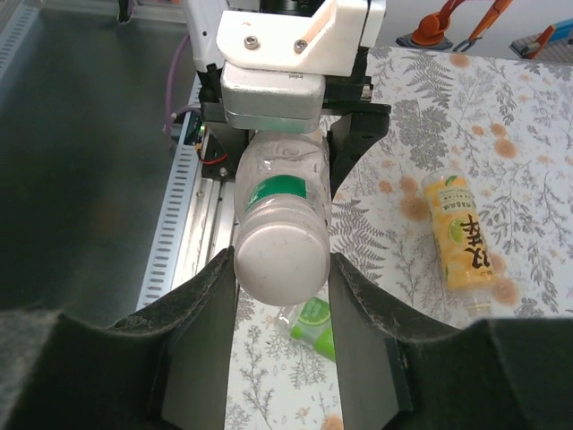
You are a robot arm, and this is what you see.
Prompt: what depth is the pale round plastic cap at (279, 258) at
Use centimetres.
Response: 13.7 cm or so.

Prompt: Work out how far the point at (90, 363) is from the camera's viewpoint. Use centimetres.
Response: Roughly 4.0 cm from the viewpoint.

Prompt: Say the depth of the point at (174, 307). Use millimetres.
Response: That's 86 mm.

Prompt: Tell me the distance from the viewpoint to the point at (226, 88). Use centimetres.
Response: 13.8 cm from the camera.

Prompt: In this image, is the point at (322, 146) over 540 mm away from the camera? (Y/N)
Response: N

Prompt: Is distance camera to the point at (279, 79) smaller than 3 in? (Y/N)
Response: N

